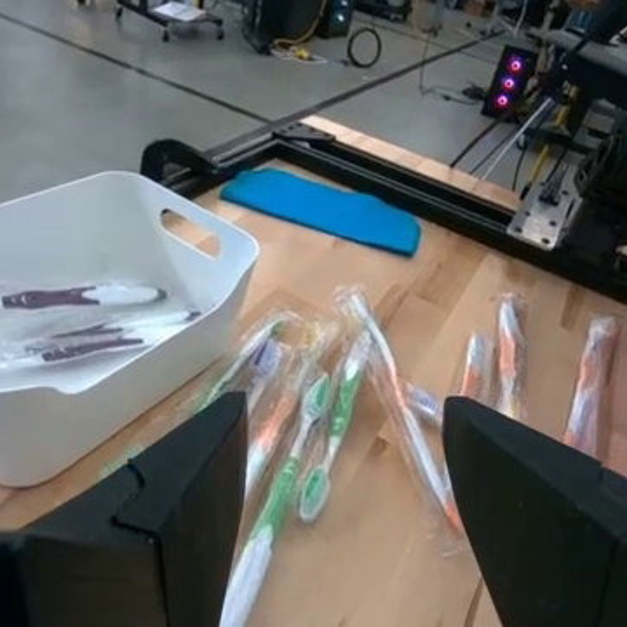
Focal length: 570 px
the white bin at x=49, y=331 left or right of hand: left
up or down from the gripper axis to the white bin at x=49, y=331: down
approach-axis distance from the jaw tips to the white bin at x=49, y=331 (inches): 9
